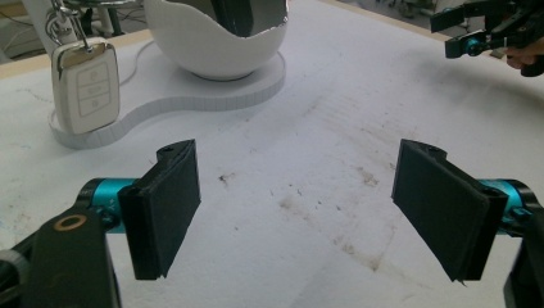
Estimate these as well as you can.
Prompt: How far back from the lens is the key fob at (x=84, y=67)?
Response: I'd estimate 187 mm.

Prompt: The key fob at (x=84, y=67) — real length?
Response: It comes to about 62 mm.

